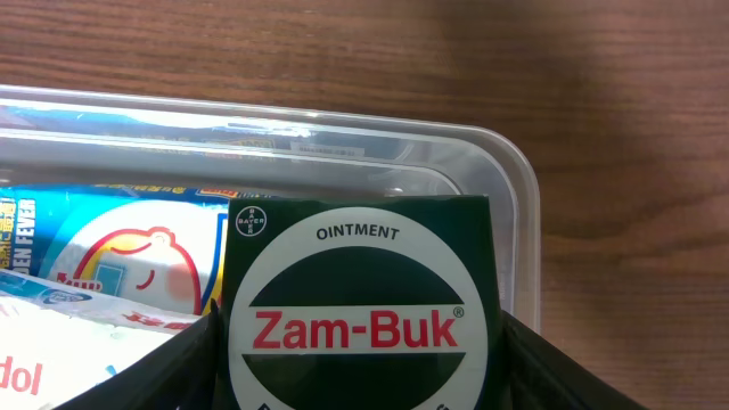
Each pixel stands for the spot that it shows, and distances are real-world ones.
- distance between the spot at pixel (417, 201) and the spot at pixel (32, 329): 145 mm.
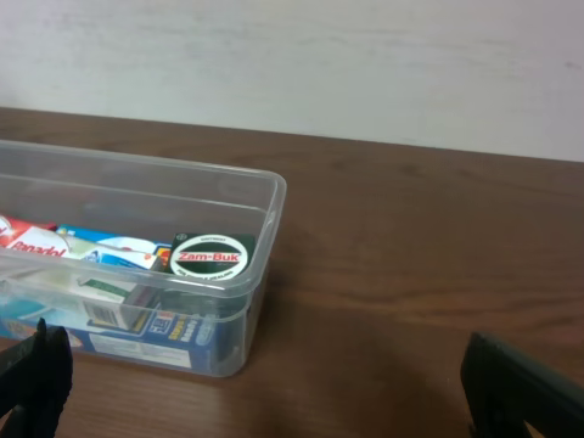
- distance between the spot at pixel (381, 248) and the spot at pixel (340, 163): 178 mm.
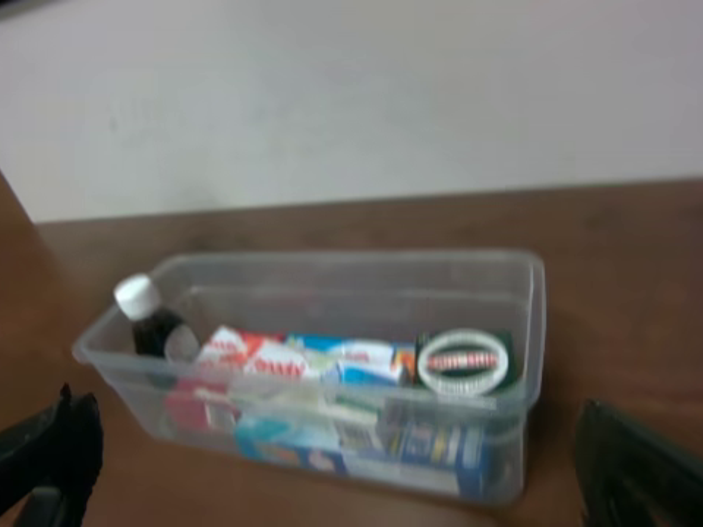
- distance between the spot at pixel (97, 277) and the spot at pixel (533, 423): 612 mm.
